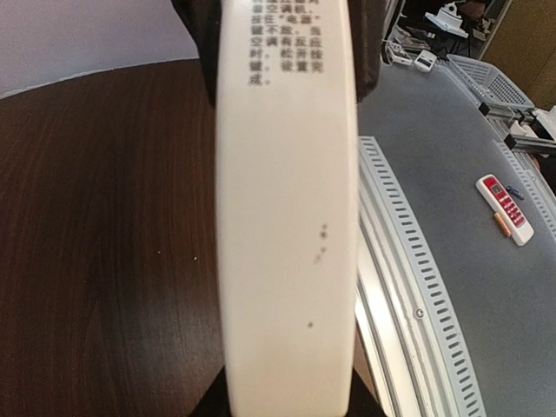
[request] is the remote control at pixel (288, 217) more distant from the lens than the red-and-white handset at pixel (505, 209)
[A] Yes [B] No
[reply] [B]
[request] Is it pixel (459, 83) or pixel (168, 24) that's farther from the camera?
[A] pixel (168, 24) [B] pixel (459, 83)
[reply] [B]
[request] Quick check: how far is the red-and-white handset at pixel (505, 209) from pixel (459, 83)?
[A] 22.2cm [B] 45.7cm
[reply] [B]
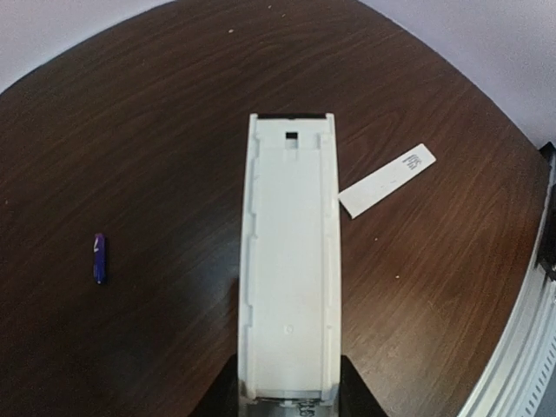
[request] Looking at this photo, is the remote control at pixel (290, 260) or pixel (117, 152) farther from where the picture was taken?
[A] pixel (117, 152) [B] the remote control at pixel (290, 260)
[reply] [A]
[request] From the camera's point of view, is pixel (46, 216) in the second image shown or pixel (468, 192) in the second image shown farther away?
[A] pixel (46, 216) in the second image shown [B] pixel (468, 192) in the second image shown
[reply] [B]
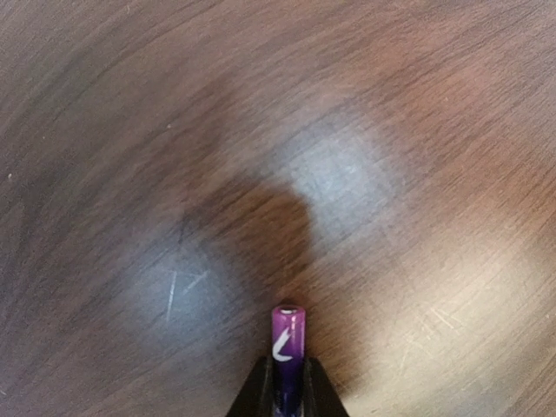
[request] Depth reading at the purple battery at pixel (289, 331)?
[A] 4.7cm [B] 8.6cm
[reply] [B]
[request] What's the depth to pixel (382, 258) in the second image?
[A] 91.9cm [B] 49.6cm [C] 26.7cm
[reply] [C]
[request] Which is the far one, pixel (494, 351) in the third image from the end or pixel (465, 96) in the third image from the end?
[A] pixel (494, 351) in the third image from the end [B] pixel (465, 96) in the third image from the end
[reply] [B]
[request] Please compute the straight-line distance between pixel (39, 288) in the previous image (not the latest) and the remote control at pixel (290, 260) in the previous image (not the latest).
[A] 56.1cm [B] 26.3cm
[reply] [B]
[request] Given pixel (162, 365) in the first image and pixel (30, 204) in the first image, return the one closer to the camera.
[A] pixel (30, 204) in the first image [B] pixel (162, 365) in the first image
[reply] [B]
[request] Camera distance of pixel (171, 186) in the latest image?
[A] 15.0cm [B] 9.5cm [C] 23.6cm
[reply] [B]
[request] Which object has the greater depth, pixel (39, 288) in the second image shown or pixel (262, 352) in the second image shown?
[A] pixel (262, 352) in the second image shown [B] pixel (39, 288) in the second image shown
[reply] [B]
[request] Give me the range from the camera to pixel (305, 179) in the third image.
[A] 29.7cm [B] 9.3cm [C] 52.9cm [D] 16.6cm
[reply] [B]
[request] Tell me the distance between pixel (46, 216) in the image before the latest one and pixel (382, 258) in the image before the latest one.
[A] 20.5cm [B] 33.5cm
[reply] [B]
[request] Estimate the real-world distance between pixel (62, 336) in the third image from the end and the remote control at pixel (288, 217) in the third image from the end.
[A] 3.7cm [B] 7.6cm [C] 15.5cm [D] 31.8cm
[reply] [D]
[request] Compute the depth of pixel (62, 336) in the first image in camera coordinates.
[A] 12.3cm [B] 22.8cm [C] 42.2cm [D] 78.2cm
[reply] [B]
